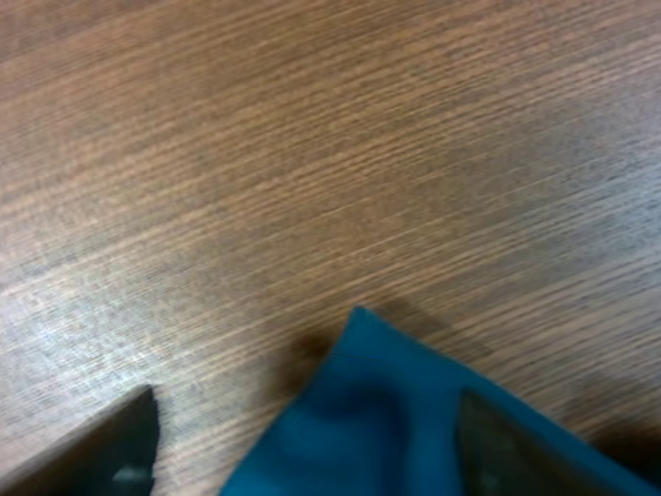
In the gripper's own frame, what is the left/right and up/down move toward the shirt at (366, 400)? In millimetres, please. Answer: 18 right / 27 down
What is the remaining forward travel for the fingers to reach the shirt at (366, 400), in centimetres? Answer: 2.9
